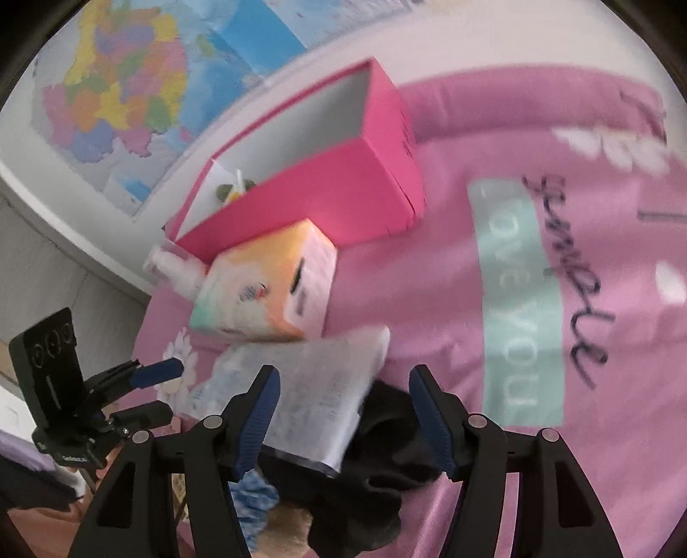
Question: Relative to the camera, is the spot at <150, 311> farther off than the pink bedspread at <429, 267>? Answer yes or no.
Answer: yes

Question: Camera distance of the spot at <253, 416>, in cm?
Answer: The depth is 8.3 cm.

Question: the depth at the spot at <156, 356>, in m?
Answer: Roughly 0.360 m from the viewpoint.

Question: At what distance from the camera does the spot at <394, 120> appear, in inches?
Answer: It's about 6.9 in away.

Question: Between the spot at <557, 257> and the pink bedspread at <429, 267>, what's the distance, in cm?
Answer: Roughly 8.9 cm.

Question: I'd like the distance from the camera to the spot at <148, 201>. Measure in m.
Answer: Estimated at 0.533 m.

